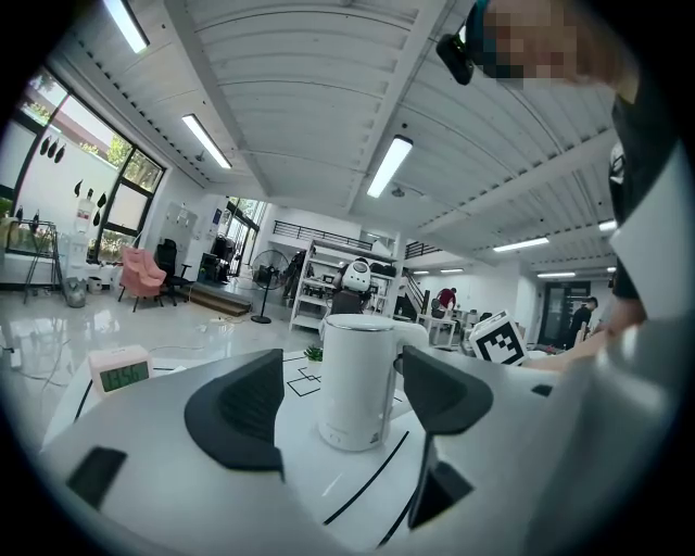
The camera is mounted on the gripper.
real distance the spot at (380, 216) to the spot at (438, 137):
2.43 m
the spot at (301, 136)–the spot at (239, 335) distance:
2.90 m
distance from the spot at (394, 193) to the spot at (413, 227):
1.94 m
the spot at (438, 137) depth from viewpoint:
1.35 m
more distant: the spot at (413, 227) or the spot at (394, 193):
the spot at (413, 227)
farther from lens, the spot at (488, 279) or the spot at (239, 335):
the spot at (488, 279)
closest to lens, the spot at (380, 216) or the spot at (301, 136):
the spot at (301, 136)
